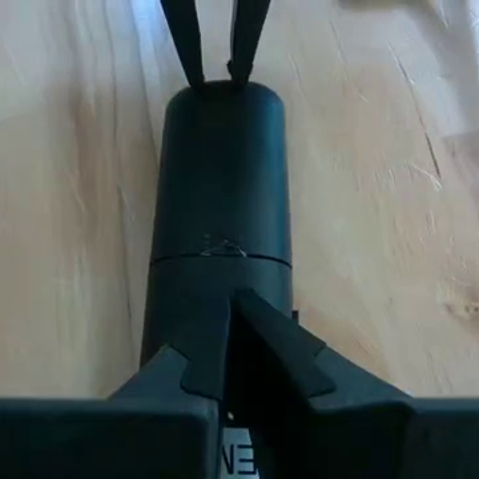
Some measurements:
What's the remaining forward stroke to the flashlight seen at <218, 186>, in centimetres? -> That'd be 2.2 cm.
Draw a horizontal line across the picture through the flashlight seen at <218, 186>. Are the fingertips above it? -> No.
